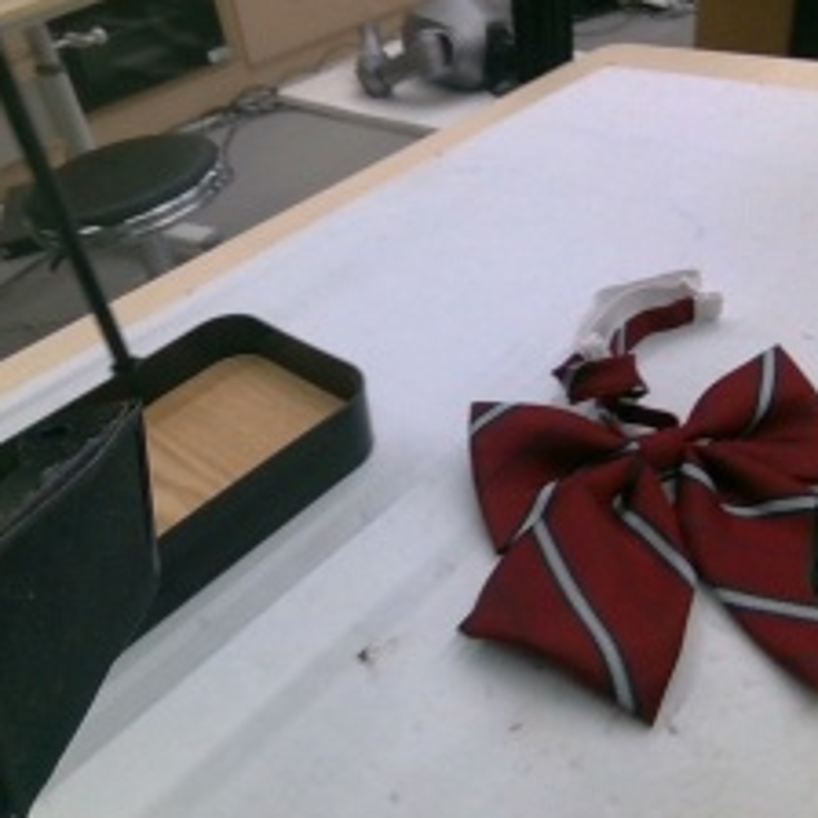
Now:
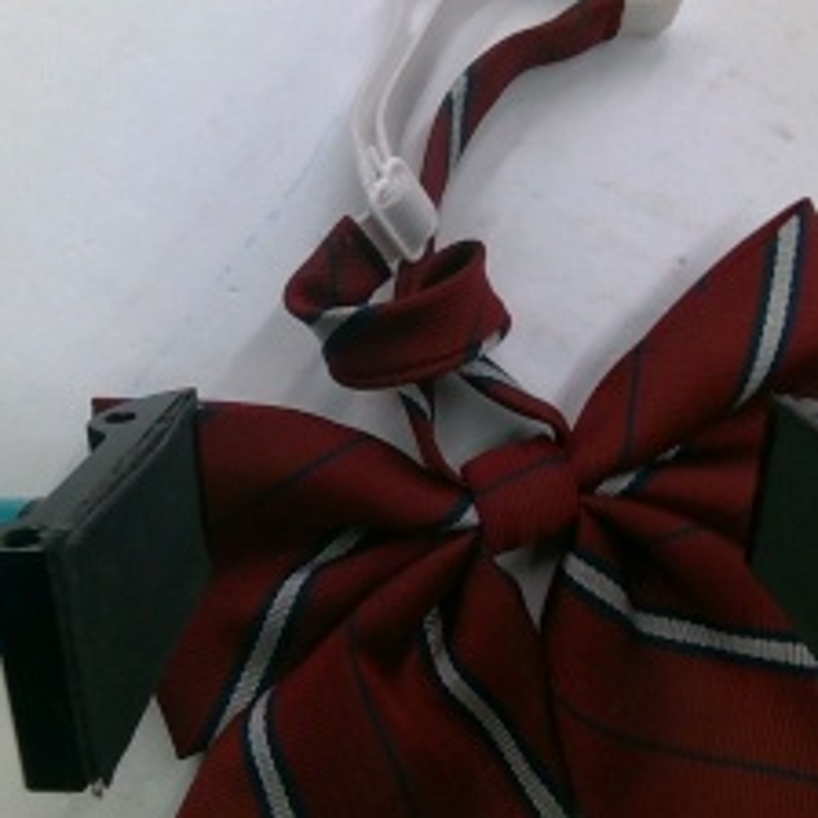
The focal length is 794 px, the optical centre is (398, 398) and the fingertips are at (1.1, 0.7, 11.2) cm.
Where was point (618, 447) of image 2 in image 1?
[702, 427]
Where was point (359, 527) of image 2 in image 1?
[583, 457]
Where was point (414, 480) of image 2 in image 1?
[605, 433]
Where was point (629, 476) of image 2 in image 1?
[709, 439]
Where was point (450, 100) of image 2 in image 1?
[619, 331]
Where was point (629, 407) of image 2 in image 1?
[705, 413]
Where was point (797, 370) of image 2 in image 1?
[784, 406]
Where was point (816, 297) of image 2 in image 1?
[786, 378]
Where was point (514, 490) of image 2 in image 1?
[653, 439]
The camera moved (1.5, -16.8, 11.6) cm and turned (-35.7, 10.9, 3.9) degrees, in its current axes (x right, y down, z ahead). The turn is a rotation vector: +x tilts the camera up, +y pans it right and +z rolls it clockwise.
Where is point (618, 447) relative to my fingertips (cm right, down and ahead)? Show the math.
Match in image 1: (702, 427)
Lens distortion: small
With the camera's turn undone = (702, 427) rotated by (35.7, -10.9, -3.9) degrees = (559, -136)
Disparity in y = -136 − 447 = -583 px
Pixels from centre = -136 − 398 = -534 px
Depth = (focal length × move down − pixels from centre × move ahead) / disparity = (794 × (-16.8) − (-534) × 11.6) / (-583) = (-13339.2 − (-6194.4)) / (-583) = -7144.8 / (-583) = 12.3 cm
Right of the camera = (x − centre x) × depth / focal length = (618 − 398) × 12.3 / 794 = 3.4 cm
Down from the camera = (y − centre y) × depth / focal length = (447 − 398) × 12.3 / 794 = 0.8 cm
From the fingertips = (right, down, depth) − fingertips = (3.4, 0.8, 12.3) − (1.1, 0.7, 11.2) = (2.3, 0.1, 1.1) cm
Between the fingers? maybe
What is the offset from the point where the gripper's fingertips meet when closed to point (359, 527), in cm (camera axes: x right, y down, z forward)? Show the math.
Match in image 1: (583, 457)
Lens distortion: small
With the camera's turn undone = (583, 457) rotated by (35.7, -10.9, -3.9) degrees = (427, -93)
Disparity in y = -93 − 527 = -620 px
Pixels from centre = -93 − 398 = -491 px
Depth = (focal length × move down − pixels from centre × move ahead) / disparity = (794 × (-16.8) − (-491) × 11.6) / (-620) = (-13339.2 − (-5695.6)) / (-620) = -7643.6 / (-620) = 12.3 cm
Right of the camera = (x − centre x) × depth / focal length = (359 − 398) × 12.3 / 794 = -0.6 cm
Down from the camera = (y − centre y) × depth / focal length = (527 − 398) × 12.3 / 794 = 2.0 cm
From the fingertips = (right, down, depth) − fingertips = (-0.6, 2.0, 12.3) − (1.1, 0.7, 11.2) = (-1.7, 1.3, 1.1) cm
Between the fingers? maybe
